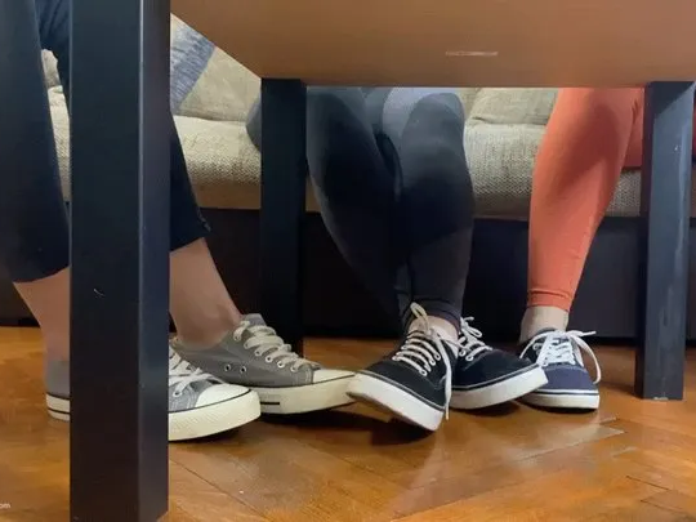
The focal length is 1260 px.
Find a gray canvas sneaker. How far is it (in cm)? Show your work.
Pixel: (186, 401)
Edge pixels: (47, 386), (261, 411)
Span in pixels = sqrt((261 - 47)^2 + (411 - 386)^2) = 215 px
True span ≈ 23.4 cm
Distance from the camera = focal length * true span / span in pixels = 1260 * 23.4 / 215 = 137.1 cm
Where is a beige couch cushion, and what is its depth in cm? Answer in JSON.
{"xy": [483, 151], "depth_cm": 201.8}
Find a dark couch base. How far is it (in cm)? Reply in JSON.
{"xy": [487, 281], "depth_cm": 208.0}
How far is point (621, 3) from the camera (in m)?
1.271
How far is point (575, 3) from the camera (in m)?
1.273
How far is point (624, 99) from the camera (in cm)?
169.1
